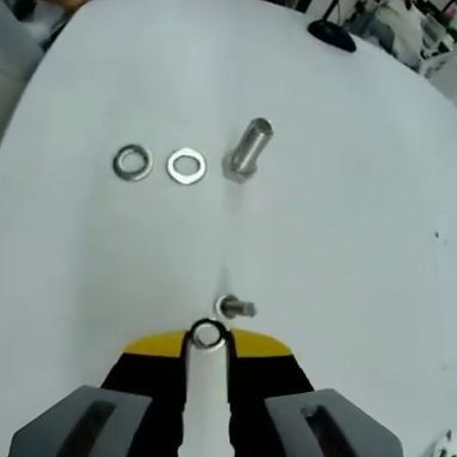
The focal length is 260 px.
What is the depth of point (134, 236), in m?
0.20
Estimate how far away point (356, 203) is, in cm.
25.0
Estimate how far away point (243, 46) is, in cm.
30.0
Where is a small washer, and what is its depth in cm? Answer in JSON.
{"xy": [187, 153], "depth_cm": 23.1}
